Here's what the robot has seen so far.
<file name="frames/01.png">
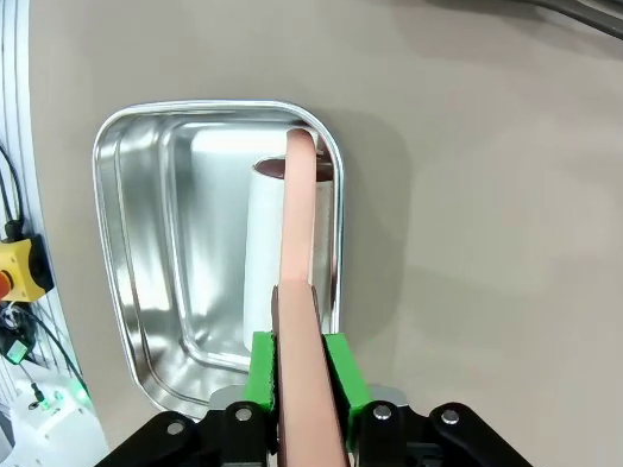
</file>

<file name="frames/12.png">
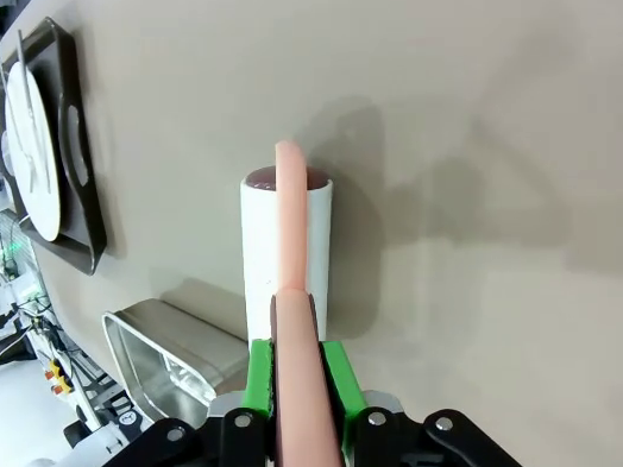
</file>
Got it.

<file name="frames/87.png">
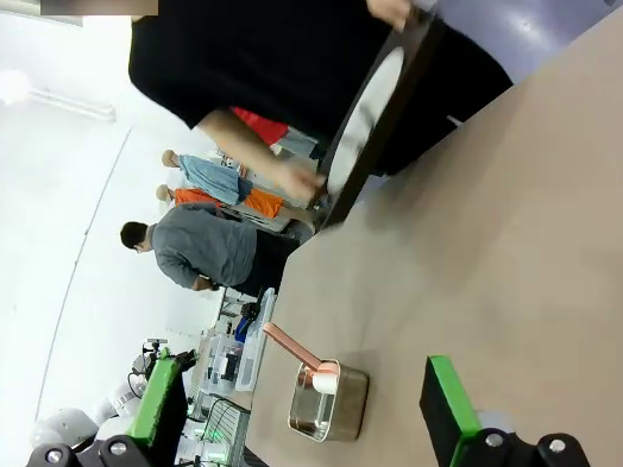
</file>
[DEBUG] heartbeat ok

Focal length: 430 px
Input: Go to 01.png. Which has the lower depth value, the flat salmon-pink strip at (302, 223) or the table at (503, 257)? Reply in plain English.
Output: The nearer to the camera, of the flat salmon-pink strip at (302, 223) and the table at (503, 257), is the flat salmon-pink strip.
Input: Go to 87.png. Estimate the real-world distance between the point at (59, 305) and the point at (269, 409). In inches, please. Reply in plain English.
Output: Between the point at (59, 305) and the point at (269, 409), the distance is 118.0 inches.
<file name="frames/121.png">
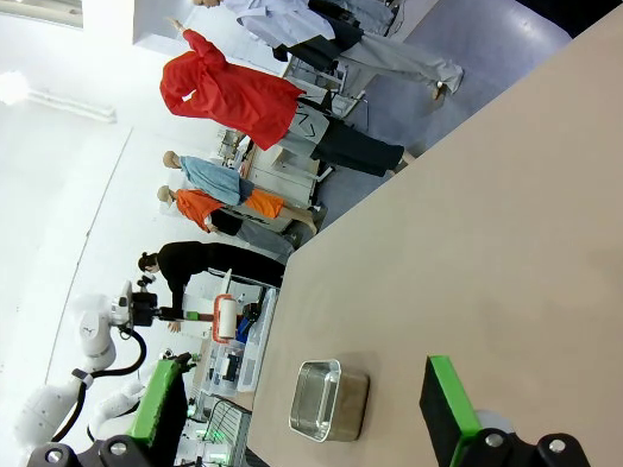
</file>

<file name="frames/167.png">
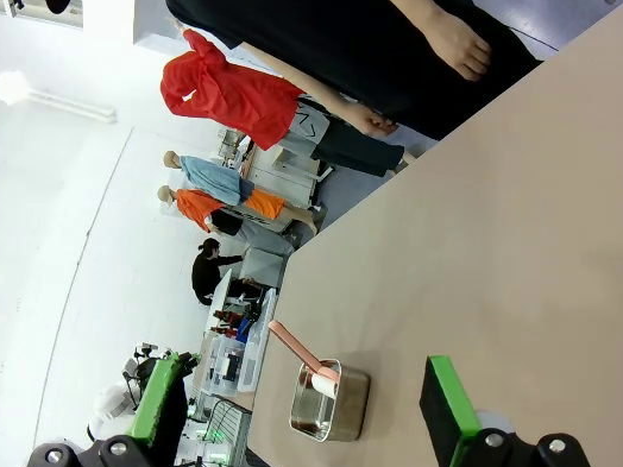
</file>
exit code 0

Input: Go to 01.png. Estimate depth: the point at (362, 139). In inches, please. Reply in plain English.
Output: The z-distance from the camera to the point at (362, 139) is 8.7 inches.
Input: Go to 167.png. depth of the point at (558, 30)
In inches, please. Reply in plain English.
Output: The depth at the point at (558, 30) is 60.3 inches.
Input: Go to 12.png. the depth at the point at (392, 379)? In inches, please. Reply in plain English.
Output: From the lens, the point at (392, 379) is about 9.3 inches away.
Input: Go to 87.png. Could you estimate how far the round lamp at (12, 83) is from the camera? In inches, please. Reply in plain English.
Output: Relative to the camera, the round lamp at (12, 83) sits at a depth of 128.6 inches.
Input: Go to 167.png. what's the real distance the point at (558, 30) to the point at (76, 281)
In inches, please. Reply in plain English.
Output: The distance separating the point at (558, 30) and the point at (76, 281) is roughly 149.6 inches.
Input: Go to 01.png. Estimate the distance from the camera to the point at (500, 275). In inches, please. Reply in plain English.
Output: From the lens, the point at (500, 275) is about 8.8 inches away.
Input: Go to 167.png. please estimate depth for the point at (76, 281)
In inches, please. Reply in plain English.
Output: The point at (76, 281) appears at a camera distance of 130.9 inches.
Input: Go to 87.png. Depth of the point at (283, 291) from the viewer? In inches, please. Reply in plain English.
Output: The camera sees the point at (283, 291) at a depth of 49.1 inches.
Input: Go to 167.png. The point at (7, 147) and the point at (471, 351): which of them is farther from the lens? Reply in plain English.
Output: Looking at the point at (7, 147) and the point at (471, 351), the one further back is the point at (7, 147).
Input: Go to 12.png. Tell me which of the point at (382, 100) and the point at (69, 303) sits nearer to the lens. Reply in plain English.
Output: Measured from the camera, the closer of the point at (382, 100) and the point at (69, 303) is the point at (382, 100).
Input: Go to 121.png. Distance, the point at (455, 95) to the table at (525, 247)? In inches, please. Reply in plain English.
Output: The point at (455, 95) and the table at (525, 247) sit about 85.6 inches from each other.
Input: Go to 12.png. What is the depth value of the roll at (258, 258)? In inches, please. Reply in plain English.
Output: The depth of the roll at (258, 258) is 7.4 inches.
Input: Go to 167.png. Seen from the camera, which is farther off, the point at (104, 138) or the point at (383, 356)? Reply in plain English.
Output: Given the point at (104, 138) and the point at (383, 356), the farther one from the lens is the point at (104, 138).
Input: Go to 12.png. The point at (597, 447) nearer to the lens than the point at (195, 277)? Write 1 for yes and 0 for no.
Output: 1
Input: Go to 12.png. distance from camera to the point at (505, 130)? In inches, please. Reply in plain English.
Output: Along the camera's viewing axis, the point at (505, 130) is 6.1 inches out.
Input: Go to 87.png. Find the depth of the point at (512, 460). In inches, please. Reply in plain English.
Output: Measured from the camera, the point at (512, 460) is 3.3 inches away.
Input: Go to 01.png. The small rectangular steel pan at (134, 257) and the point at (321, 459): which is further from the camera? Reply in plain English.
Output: Measured from the camera, the farther of the small rectangular steel pan at (134, 257) and the point at (321, 459) is the small rectangular steel pan at (134, 257).
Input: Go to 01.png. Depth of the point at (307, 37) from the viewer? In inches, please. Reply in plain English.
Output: From the lens, the point at (307, 37) is about 8.3 inches away.
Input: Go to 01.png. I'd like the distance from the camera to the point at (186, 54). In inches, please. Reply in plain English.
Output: The distance from the camera to the point at (186, 54) is 9.0 inches.
